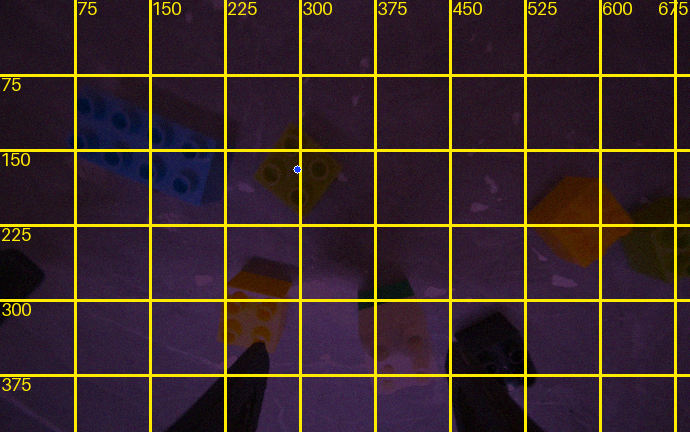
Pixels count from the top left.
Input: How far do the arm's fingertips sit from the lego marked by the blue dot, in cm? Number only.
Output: 8.0
